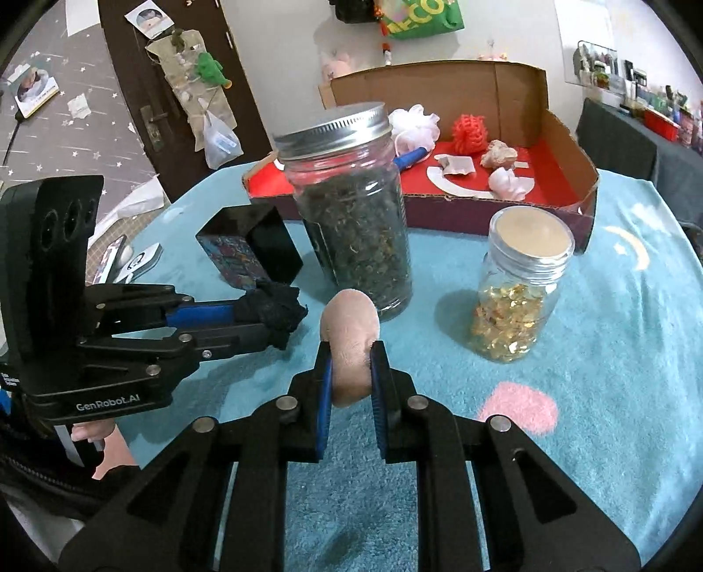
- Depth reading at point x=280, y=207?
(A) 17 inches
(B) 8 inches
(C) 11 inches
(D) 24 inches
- C
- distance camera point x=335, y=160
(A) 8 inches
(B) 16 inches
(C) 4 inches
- C
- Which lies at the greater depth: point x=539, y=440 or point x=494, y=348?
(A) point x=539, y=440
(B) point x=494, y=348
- B
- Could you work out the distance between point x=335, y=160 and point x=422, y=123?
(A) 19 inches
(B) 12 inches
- B
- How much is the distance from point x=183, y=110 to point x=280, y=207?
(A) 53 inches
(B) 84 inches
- A
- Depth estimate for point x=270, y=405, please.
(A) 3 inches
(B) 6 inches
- A
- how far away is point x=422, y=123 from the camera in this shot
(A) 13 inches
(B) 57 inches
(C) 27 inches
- A
